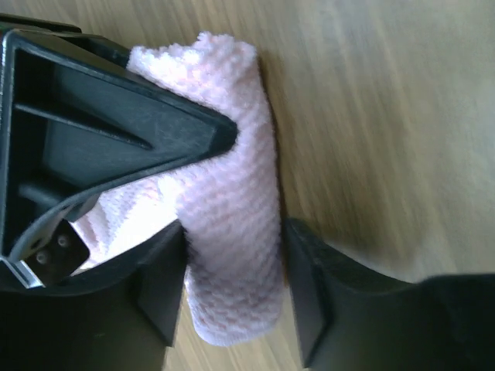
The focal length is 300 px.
Query: Could you work out how far sideways the hand has to go to line up with the pink towel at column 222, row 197? Roughly is fine.
Result: left by 6 mm
